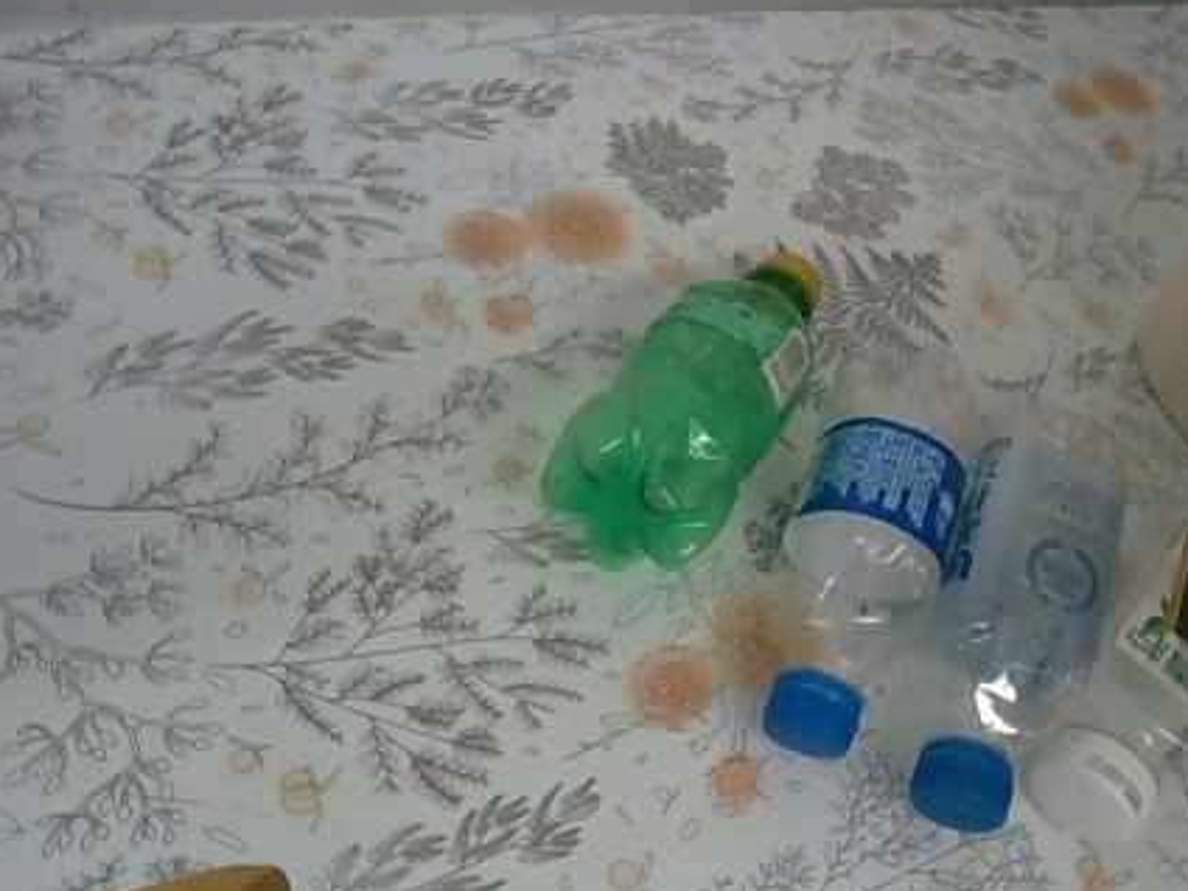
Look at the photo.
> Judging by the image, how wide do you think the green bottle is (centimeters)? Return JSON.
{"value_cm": 5.5}
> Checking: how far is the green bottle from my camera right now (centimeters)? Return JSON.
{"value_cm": 34.3}
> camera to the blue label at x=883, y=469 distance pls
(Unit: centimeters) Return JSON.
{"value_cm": 37.9}
